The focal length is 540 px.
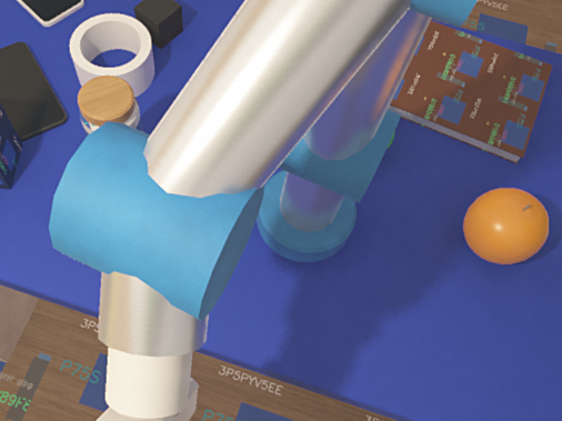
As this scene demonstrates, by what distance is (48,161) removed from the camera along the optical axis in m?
0.643

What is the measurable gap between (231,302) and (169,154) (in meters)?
0.345

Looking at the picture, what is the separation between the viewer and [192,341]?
29.9 cm

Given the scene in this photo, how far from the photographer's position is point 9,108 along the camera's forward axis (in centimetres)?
66.2

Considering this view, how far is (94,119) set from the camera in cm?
52.2

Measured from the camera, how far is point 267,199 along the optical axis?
61.5 cm

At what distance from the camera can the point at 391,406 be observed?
0.560 meters

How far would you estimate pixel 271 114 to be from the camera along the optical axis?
26.1 centimetres

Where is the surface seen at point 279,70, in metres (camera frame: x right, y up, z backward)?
(-0.001, 0.063, -0.254)

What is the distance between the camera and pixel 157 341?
284mm

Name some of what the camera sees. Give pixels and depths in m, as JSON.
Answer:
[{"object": "cube", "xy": [160, 18], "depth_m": 0.709}, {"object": "book", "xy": [472, 91], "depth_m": 0.750}]

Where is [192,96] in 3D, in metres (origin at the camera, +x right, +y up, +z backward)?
(-0.044, 0.056, -0.269)
